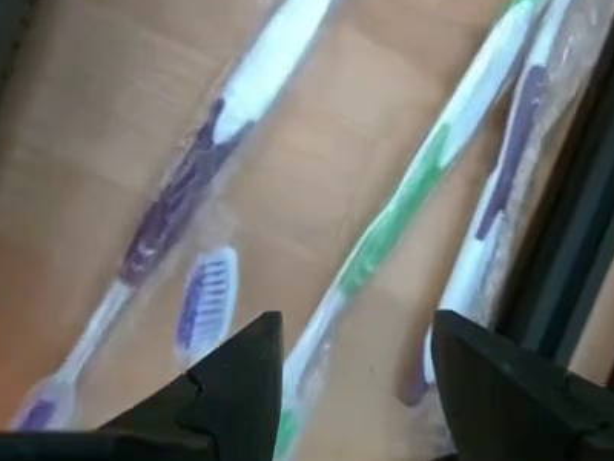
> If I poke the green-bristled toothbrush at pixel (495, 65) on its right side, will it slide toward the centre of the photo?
Yes
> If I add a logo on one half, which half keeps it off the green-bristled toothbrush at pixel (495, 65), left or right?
Left
